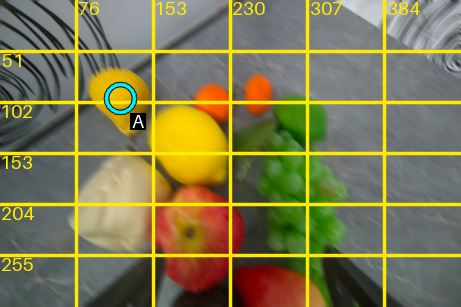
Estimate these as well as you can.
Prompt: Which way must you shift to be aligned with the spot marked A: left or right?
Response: left

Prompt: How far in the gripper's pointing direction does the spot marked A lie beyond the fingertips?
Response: 121 millimetres

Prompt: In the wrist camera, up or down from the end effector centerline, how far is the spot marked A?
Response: up by 59 millimetres

